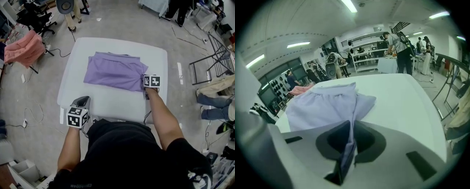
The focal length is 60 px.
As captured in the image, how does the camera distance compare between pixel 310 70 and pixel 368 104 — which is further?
pixel 310 70

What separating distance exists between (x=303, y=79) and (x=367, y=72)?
4.420 meters

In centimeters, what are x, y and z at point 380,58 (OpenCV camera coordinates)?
(137.1, -171.1, 225.0)

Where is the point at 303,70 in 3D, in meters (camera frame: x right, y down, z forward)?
(-3.667, -1.763, 3.162)

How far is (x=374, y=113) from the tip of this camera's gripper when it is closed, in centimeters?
5.8

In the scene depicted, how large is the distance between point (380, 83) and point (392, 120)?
0.148 meters

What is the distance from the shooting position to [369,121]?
0.110 meters

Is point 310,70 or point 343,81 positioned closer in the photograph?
point 343,81

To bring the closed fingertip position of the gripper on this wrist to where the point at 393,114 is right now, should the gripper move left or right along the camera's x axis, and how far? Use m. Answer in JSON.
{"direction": "right", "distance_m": 0.095}

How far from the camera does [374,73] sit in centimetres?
235.8

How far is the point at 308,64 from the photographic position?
2.961 meters

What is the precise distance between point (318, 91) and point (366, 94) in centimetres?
19.9

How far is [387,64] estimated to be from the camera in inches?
59.97

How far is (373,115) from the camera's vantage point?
0.363 feet

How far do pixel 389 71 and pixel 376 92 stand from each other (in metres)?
1.962

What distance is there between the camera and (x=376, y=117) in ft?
0.346

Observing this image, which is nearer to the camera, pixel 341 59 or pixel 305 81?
pixel 341 59

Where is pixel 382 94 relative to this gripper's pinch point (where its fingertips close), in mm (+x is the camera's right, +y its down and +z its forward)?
(99, -51, 48)

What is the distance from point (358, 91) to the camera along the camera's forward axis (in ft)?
0.656

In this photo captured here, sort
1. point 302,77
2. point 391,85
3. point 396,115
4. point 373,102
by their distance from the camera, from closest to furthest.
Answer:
point 396,115
point 373,102
point 391,85
point 302,77

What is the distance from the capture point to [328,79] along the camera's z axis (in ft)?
7.413

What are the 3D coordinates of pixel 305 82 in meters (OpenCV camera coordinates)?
(-3.516, -0.794, 3.369)

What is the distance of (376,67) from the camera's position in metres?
2.520

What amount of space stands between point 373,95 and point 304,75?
16.351ft

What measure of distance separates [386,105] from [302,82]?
4876 mm

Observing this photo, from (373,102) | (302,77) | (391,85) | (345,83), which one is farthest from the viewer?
(302,77)
